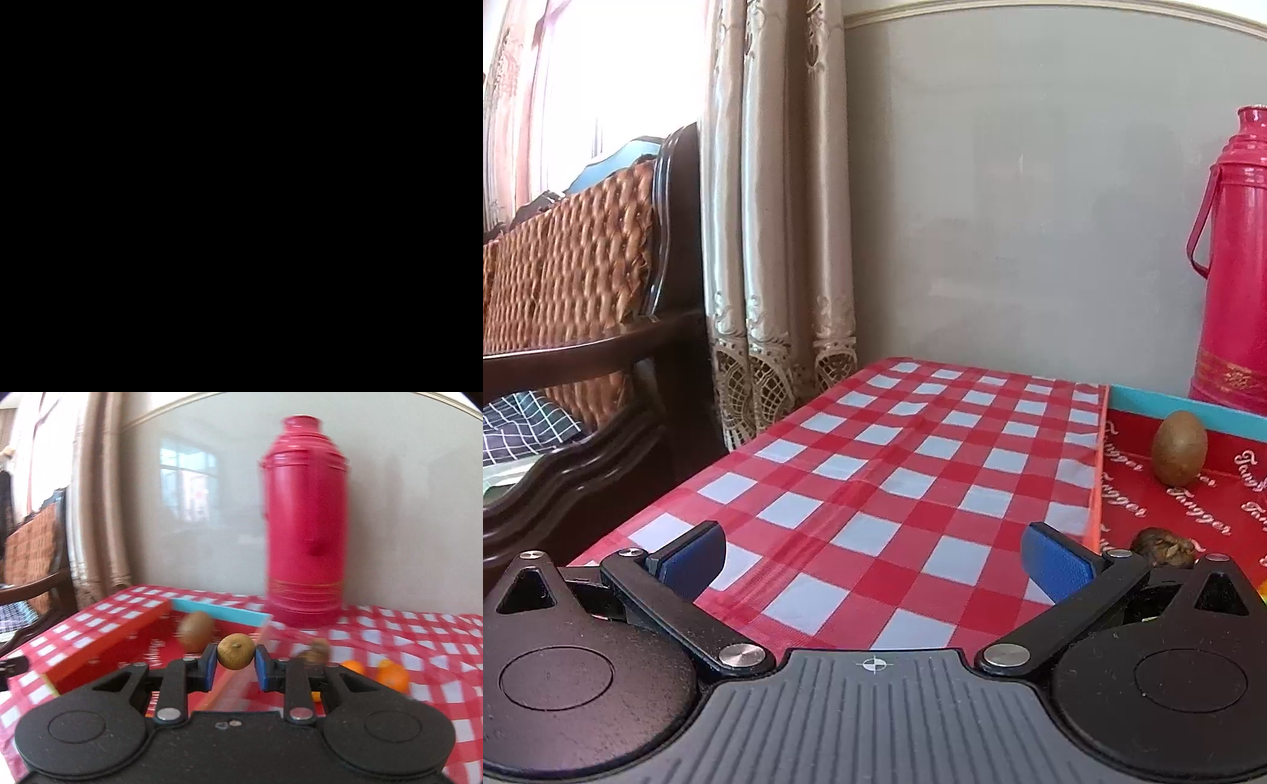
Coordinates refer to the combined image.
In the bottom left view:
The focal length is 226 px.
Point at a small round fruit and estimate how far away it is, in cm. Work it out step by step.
Position in the image: (236, 651)
Opposite edges: (217, 652), (254, 652)
Size in pixels = 254 − 217 = 37 px
True size ≈ 2.0 cm
Depth = focal length × true size ÷ size in pixels = 226 × 2.0 ÷ 37 = 12.2 cm
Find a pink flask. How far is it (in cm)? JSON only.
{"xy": [305, 522], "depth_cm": 29.4}
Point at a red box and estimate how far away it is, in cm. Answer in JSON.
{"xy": [99, 647], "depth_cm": 23.2}
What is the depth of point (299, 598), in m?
0.342
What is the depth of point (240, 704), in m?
0.215
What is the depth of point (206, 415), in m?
0.430
